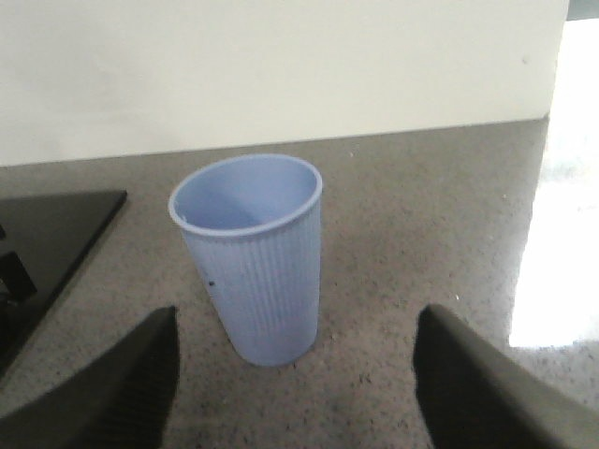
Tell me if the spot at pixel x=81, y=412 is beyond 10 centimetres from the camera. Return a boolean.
False
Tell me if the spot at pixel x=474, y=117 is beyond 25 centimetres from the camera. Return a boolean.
True
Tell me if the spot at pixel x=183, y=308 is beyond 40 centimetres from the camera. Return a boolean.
False
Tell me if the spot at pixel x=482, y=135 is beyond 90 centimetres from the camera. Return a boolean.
False
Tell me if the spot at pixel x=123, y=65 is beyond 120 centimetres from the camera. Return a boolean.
False
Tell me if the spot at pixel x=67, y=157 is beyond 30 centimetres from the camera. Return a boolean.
True
